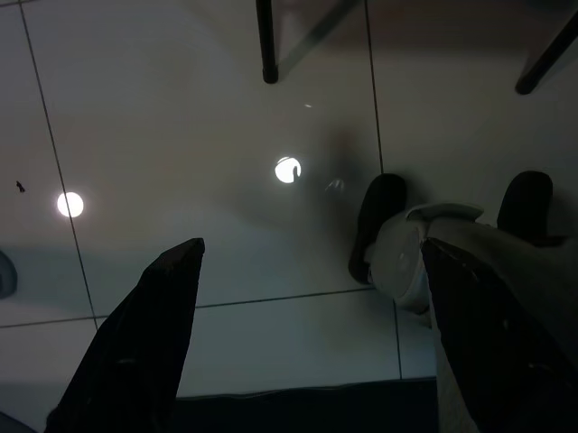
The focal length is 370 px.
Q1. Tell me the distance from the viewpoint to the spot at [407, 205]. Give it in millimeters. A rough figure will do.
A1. Approximately 629mm.

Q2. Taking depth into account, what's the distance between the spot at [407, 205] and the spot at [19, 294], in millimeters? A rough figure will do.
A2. Approximately 740mm.

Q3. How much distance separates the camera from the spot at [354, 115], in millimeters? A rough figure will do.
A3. Approximately 610mm.

